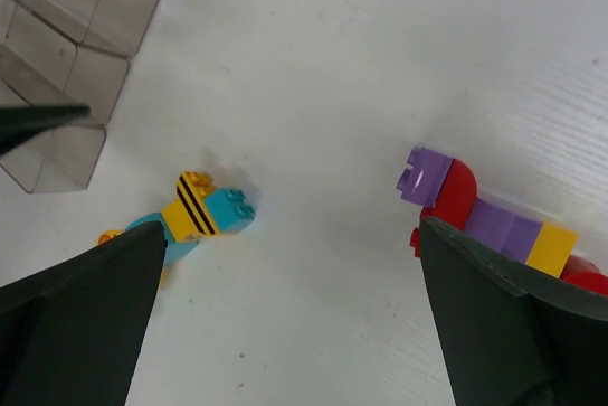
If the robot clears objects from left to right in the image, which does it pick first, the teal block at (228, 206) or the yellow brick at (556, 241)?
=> the teal block
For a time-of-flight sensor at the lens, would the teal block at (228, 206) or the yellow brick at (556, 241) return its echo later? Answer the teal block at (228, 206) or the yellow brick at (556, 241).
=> the teal block
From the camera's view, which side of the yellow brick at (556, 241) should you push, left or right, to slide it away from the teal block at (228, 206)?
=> left
